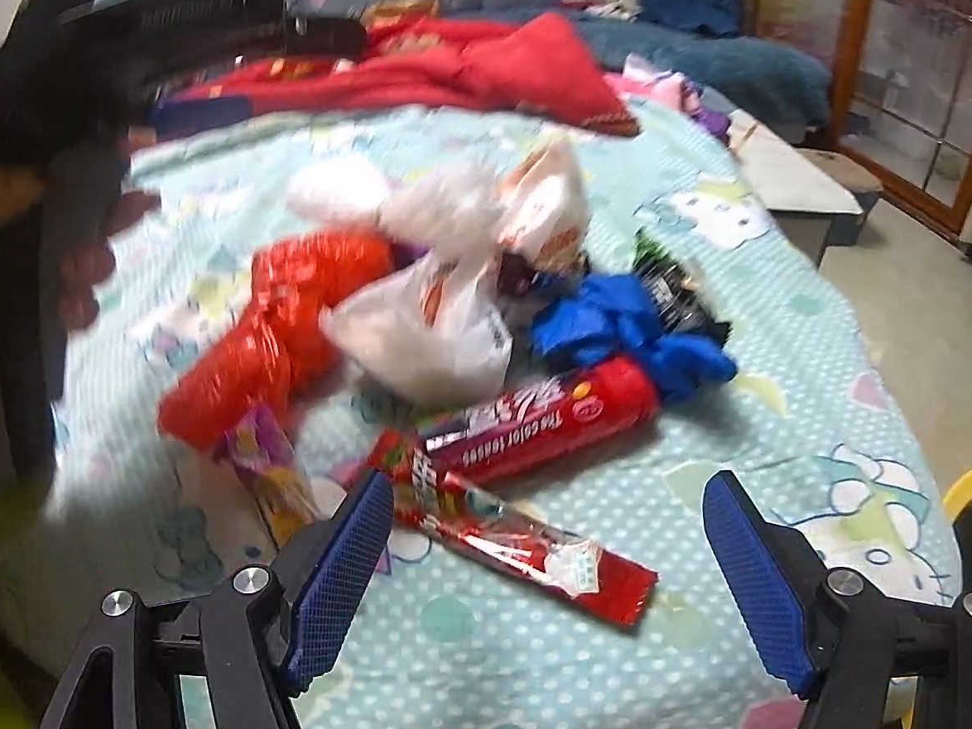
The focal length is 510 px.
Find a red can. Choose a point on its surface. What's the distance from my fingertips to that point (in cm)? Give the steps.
Where the fingertips would meet: at (553, 489), depth ≈ 12.9 cm
Red can: at (527, 427), depth ≈ 18.1 cm
Ahead = object depth - fingertip depth = 18.1 - 12.9 = 5.2 cm
Right of the fingertips ≈ -0.9 cm
Down from the fingertips ≈ -0.8 cm
Total distance = √(ahead² + right² + down²) = √(5.2² + (-0.9)² + (-0.8)²) = 5.3 cm
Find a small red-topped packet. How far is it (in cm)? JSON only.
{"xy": [477, 524], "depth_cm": 15.6}
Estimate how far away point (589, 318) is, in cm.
20.8
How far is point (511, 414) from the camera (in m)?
0.182
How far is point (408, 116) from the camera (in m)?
0.491
